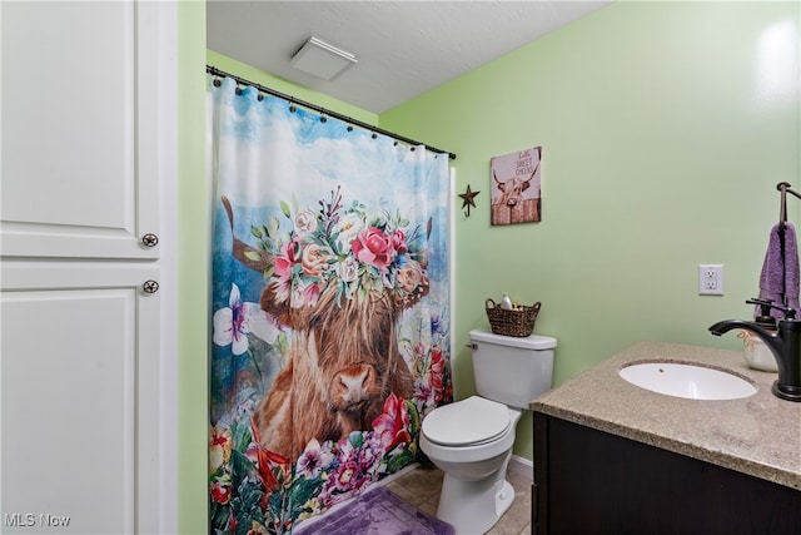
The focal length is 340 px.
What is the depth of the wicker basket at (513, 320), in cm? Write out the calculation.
Endpoints: (484, 307), (539, 311)
Physical size ≈ 27.8 cm
Size in pixels = √((539 − 484)² + (311 − 307)²) = 55 px
Distance from the camera = focal length × physical size ÷ size in pixels = 340 × 27.8 ÷ 55 = 171.9 cm
